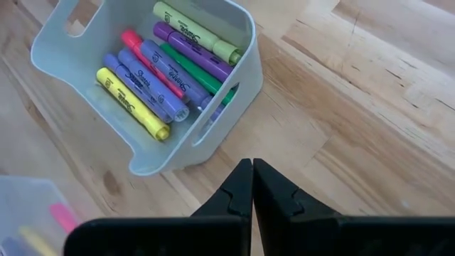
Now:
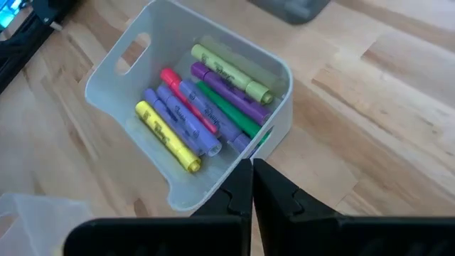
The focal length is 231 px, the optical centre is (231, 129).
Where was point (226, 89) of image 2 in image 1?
[191, 49]
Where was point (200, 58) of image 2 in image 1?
[163, 17]
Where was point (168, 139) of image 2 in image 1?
[133, 106]
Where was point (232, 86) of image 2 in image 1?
[198, 46]
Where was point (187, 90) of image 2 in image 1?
[150, 53]
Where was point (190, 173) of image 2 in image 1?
[158, 141]
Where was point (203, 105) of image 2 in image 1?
[167, 68]
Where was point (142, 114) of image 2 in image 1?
[104, 81]
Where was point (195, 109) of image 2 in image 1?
[159, 72]
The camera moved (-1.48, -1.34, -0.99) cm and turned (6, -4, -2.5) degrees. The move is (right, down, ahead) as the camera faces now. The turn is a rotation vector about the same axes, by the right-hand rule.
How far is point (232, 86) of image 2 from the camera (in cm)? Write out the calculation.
Match in image 1: (198, 46)
Lens distortion: small
Without the rotation = (198, 46) rotated by (-6, 4, 2.5) degrees = (218, 72)
Disparity in x = 218 - 232 = -14 px
Pixels from centre = 218 - 231 = -13 px
Depth = (focal length · move right - pixels from centre · move ahead) / disparity = (231 · (-1.48) - (-13) · (-0.99)) / (-14) = (-341.88 - 12.87) / (-14) = -354.75 / (-14) = 25.3 cm
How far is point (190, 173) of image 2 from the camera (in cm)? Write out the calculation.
Match in image 1: (158, 141)
Lens distortion: small
Without the rotation = (158, 141) rotated by (-6, 4, 2.5) degrees = (174, 162)
Disparity in x = 174 - 190 = -16 px
Pixels from centre = 174 - 231 = -57 px
Depth = (focal length · move right - pixels from centre · move ahead) / disparity = (231 · (-1.48) - (-57) · (-0.99)) / (-16) = (-341.88 - 56.43) / (-16) = -398.31 / (-16) = 24.9 cm
